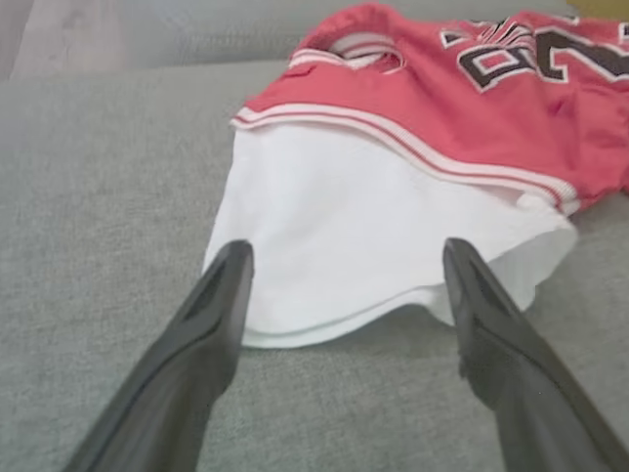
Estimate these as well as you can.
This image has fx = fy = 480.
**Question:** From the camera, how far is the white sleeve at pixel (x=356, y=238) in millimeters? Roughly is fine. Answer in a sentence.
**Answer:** In camera coordinates, the white sleeve at pixel (x=356, y=238) has a depth of 173 millimeters.

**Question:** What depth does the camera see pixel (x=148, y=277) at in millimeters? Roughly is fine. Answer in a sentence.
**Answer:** Along the camera's viewing axis, pixel (x=148, y=277) is 162 millimeters out.

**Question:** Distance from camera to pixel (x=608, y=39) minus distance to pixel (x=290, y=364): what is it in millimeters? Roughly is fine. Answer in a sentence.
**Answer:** With pixel (x=290, y=364) set to zero depth, pixel (x=608, y=39) sits at 124 millimeters.

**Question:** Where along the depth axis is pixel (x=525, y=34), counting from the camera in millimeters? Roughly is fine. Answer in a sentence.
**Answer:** The z-distance from the camera to pixel (x=525, y=34) is 250 millimeters.

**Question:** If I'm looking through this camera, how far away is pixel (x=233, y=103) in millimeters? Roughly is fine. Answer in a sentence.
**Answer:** Looking through the camera, pixel (x=233, y=103) is about 258 millimeters away.

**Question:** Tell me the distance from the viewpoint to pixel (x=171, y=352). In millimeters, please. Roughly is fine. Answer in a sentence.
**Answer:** From where the picture was taken, pixel (x=171, y=352) is about 75 millimeters away.

